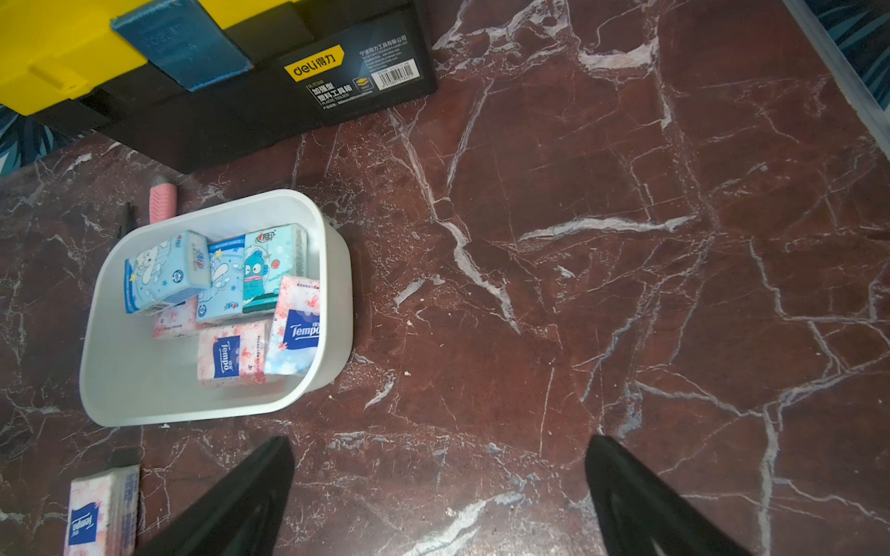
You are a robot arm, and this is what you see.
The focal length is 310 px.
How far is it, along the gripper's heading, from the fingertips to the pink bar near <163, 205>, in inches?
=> 11.8
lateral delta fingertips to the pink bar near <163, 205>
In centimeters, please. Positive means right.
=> -32.9
